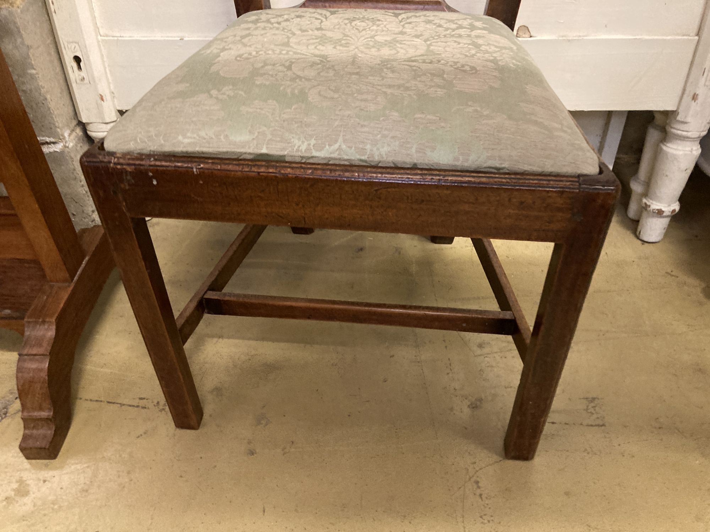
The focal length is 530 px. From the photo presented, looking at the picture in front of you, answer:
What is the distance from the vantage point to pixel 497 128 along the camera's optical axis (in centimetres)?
59

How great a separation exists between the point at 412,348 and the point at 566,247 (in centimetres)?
51

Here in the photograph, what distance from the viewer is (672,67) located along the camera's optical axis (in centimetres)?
110

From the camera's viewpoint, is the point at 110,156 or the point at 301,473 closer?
the point at 110,156

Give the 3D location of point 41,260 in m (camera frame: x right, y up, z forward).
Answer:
(-0.55, 0.01, 0.93)

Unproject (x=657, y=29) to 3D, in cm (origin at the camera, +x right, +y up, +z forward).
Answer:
(61, 48, 107)

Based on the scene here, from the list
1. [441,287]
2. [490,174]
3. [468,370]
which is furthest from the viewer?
[441,287]

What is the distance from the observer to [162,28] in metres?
1.13

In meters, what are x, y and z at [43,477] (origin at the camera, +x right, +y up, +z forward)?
(-0.49, -0.34, 0.84)

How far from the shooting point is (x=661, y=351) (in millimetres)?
1051

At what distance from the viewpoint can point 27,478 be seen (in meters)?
0.84

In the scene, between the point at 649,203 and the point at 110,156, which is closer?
the point at 110,156

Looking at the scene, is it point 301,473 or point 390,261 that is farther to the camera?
point 390,261

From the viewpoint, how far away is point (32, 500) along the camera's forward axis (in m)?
0.81

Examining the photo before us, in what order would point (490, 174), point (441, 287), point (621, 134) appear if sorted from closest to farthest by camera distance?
point (490, 174) → point (441, 287) → point (621, 134)

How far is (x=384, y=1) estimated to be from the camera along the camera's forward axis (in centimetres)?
97

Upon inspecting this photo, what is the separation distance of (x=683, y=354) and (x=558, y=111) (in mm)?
672

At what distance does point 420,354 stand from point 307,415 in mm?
256

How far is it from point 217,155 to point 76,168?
77cm

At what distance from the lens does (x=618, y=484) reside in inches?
32.4

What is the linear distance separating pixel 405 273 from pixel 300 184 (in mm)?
680

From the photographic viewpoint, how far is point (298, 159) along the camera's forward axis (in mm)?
590

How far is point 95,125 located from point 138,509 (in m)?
0.84
